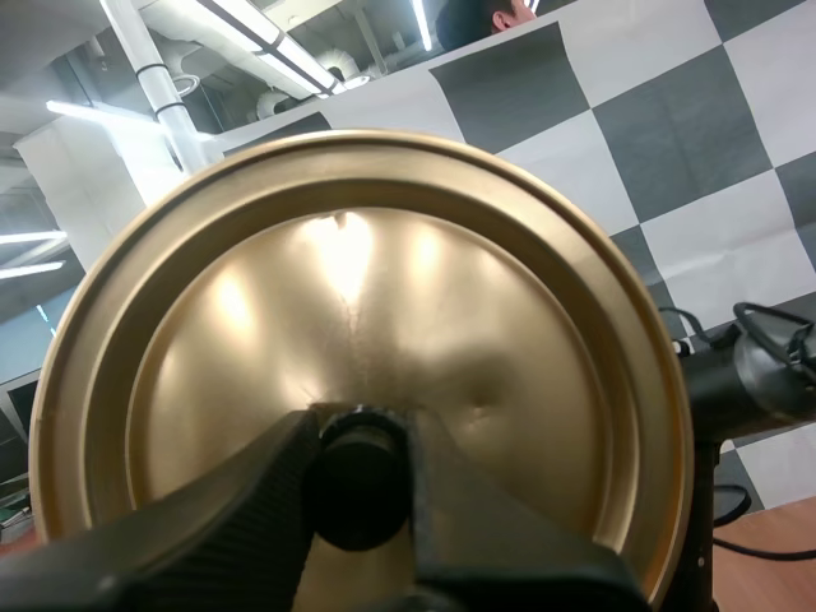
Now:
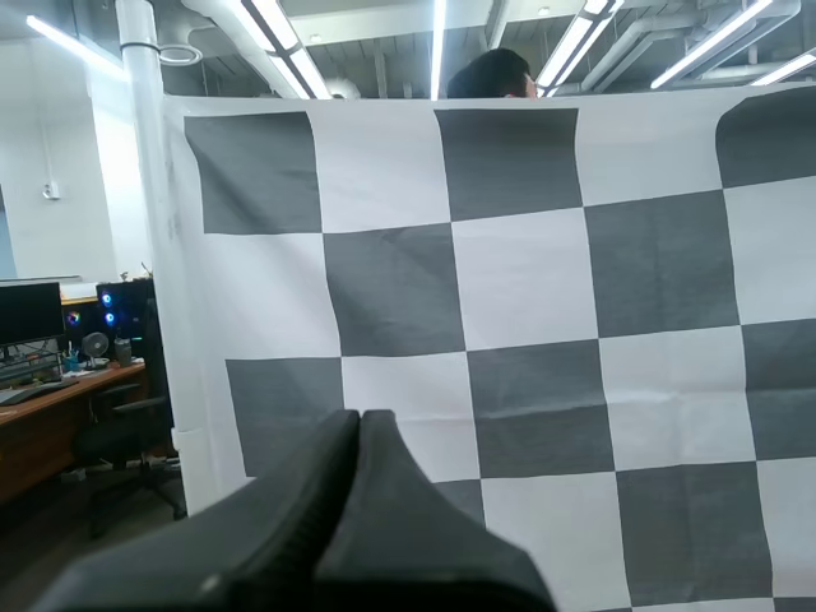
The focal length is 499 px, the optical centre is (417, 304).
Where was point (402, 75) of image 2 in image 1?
[387, 24]
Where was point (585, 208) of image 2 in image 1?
[593, 109]
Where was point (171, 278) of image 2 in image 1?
hidden
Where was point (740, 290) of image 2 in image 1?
[765, 135]
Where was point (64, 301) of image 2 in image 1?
hidden
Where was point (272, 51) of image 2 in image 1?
[259, 50]
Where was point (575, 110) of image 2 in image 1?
[556, 24]
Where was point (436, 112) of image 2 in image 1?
[432, 71]
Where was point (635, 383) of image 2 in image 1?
[686, 253]
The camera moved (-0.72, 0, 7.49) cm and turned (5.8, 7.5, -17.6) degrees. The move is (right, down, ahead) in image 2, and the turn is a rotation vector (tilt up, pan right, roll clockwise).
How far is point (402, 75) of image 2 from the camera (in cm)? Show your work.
Same point in image 1: (387, 24)
Lens distortion: small
Corrected for the turn = (387, 24) rotated by (-5.8, -7.5, 17.6) degrees = (400, 79)
Shift in y = 79 − 75 = 4 px, too small to triangulate
Depth by eye ≈ 453.6 cm
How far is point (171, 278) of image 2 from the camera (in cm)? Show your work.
Same point in image 1: hidden, so can't triangulate
Depth by eye ≈ 60.4 cm
